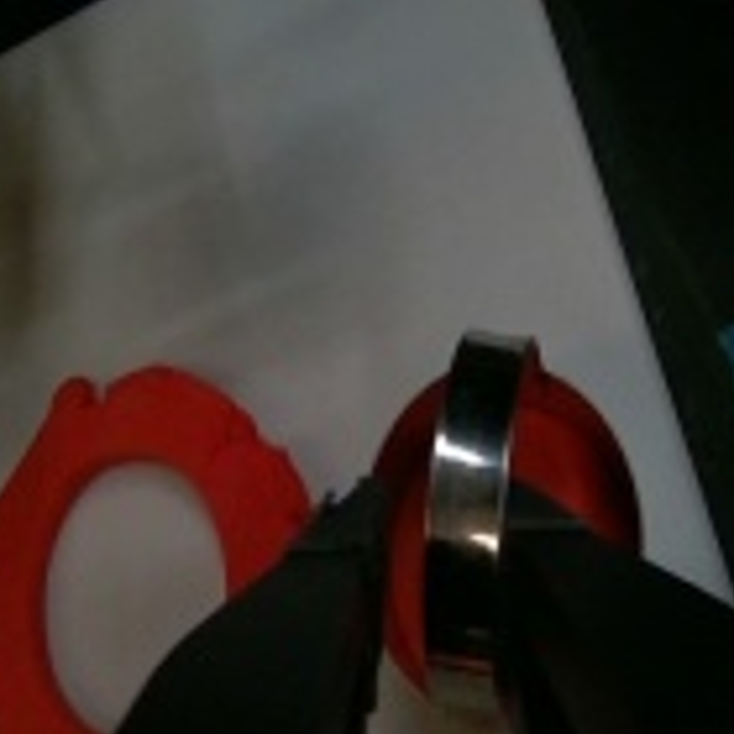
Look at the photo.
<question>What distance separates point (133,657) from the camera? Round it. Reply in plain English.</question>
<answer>0.20m from the camera.</answer>
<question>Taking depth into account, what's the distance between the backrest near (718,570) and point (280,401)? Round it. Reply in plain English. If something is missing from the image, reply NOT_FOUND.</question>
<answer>NOT_FOUND</answer>
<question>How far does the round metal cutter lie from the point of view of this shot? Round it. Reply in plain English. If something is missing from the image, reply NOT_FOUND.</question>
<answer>Roughly 0.11m from the viewpoint.</answer>
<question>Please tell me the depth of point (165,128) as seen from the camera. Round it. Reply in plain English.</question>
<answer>Point (165,128) sits about 0.24m away.</answer>
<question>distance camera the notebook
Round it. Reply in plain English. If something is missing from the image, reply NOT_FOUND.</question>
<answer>NOT_FOUND</answer>
